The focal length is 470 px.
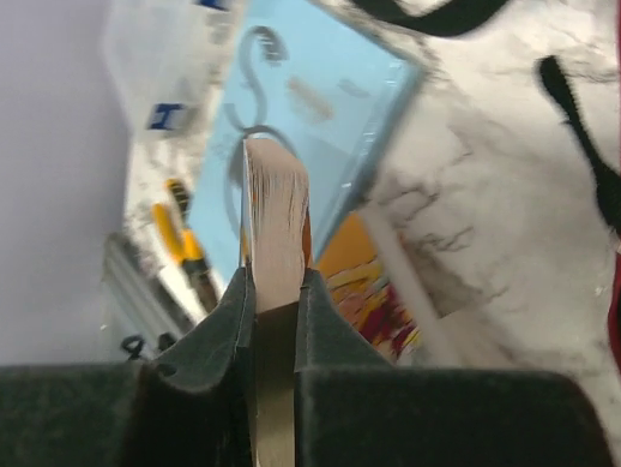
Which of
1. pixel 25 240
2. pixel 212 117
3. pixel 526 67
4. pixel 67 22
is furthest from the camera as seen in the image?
pixel 25 240

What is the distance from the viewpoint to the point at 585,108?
0.589ft

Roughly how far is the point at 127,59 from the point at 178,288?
0.723ft

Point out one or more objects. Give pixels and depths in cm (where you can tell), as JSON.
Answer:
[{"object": "light blue book", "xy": [313, 120], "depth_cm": 27.8}, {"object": "clear plastic box", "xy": [175, 36]}, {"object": "brown-covered book", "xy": [275, 198], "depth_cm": 16.5}]

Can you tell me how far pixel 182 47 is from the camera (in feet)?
1.123

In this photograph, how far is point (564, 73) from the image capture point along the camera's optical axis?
7.22 inches

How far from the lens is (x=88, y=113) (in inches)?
20.99

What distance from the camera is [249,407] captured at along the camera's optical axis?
3.49 inches

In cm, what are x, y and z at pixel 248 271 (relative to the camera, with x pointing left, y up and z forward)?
(1.7, -1.1, 13.3)

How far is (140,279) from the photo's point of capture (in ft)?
1.820

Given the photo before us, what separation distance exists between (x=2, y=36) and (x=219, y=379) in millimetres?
527

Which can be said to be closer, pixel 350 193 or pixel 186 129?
pixel 350 193

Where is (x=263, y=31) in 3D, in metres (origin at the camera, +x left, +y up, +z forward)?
(0.031, 0.132, 0.304)

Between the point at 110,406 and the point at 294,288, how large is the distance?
0.320 ft

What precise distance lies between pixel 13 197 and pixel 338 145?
443 mm

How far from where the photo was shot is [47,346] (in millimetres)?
647

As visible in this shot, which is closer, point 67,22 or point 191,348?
point 191,348

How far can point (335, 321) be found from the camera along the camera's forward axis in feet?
0.328
